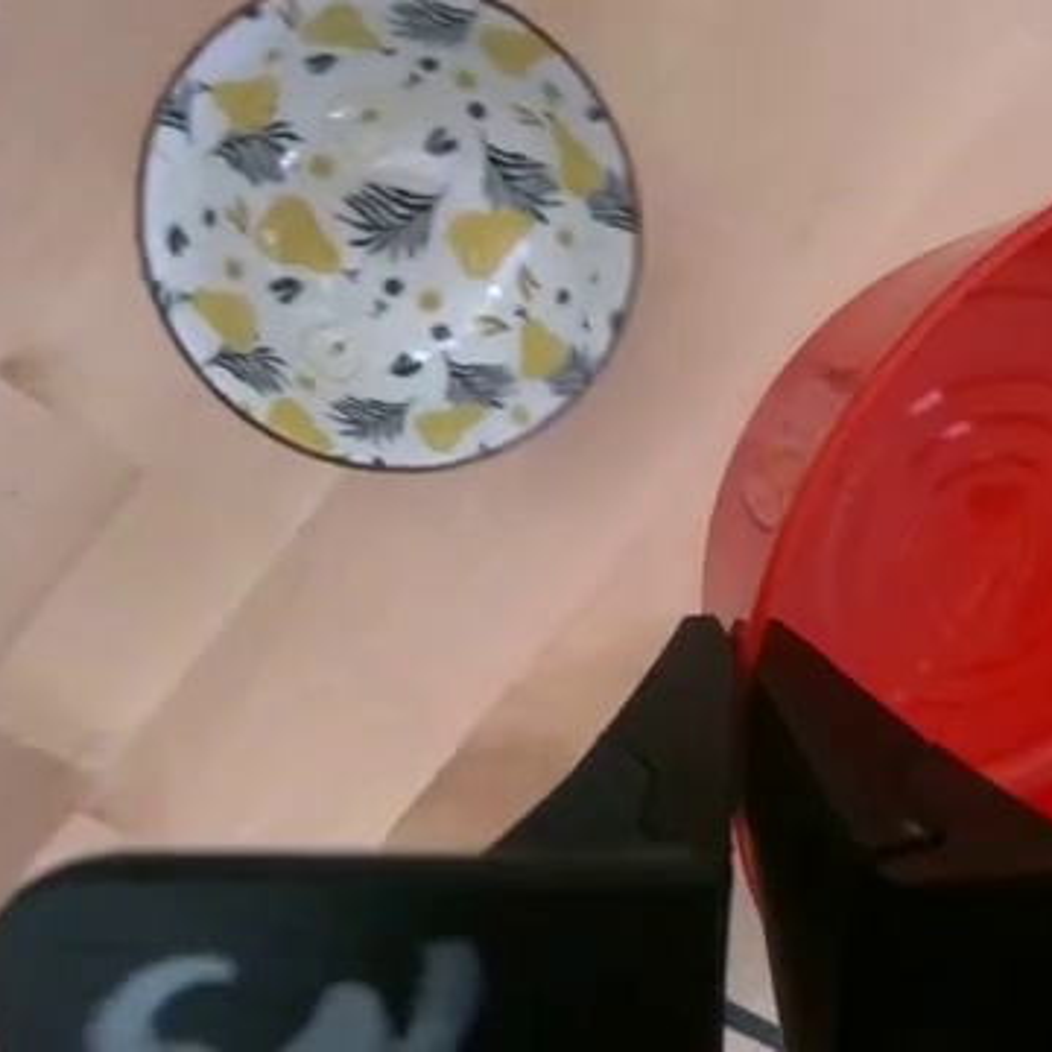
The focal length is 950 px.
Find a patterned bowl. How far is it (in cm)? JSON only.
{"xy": [387, 217], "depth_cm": 27.4}
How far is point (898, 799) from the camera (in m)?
0.07
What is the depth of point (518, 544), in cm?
32.8
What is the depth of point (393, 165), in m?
0.27
